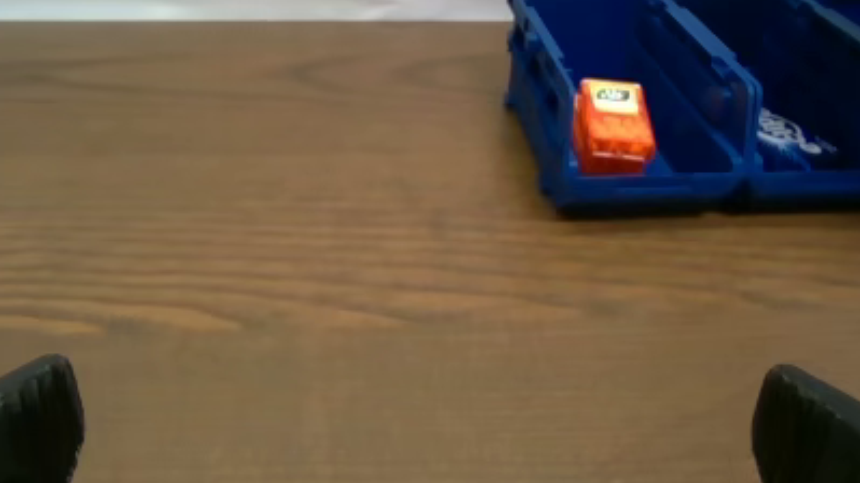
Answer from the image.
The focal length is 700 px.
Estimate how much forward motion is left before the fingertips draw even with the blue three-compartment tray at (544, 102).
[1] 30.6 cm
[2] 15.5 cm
[1]

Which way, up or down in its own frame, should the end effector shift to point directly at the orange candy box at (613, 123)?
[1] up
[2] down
[2]

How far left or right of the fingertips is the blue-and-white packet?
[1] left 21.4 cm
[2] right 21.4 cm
[2]

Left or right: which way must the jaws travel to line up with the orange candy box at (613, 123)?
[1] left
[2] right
[2]

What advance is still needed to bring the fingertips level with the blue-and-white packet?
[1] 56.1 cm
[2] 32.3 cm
[2]

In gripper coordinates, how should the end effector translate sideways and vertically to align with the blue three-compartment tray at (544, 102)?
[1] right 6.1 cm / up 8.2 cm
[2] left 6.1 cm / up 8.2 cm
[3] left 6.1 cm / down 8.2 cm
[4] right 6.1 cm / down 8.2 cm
[4]

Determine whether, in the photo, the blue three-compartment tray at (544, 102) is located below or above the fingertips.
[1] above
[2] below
[1]

